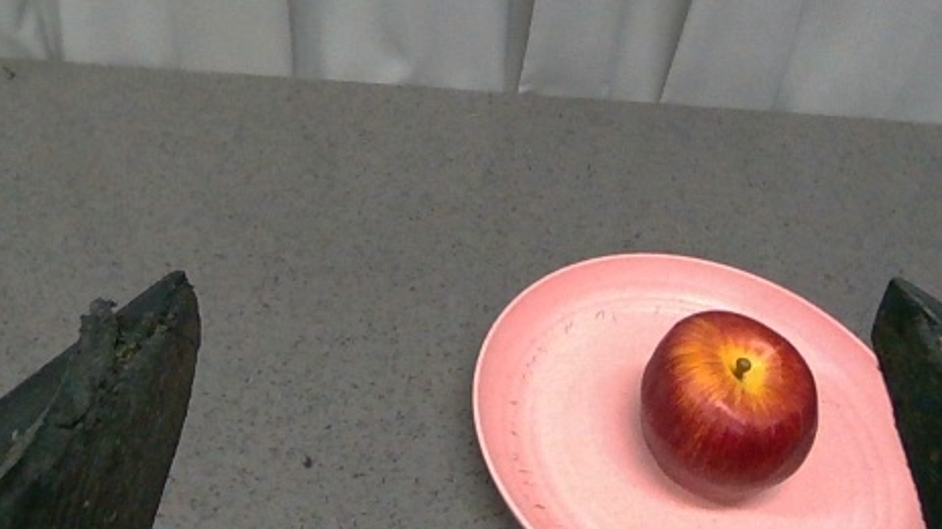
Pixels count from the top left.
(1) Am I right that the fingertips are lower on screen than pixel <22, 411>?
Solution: No.
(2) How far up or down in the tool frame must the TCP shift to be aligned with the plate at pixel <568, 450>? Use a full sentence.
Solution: The gripper's vertical error to the plate at pixel <568, 450>, expressed in its own frame, is 264 millimeters down.
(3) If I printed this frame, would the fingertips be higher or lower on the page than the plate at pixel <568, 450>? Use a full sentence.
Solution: The fingertips are higher in the frame.
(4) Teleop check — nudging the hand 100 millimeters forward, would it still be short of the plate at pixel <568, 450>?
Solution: Yes.
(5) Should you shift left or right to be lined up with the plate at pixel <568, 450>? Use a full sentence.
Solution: With the gripper as reference, the plate at pixel <568, 450> sits to the right.
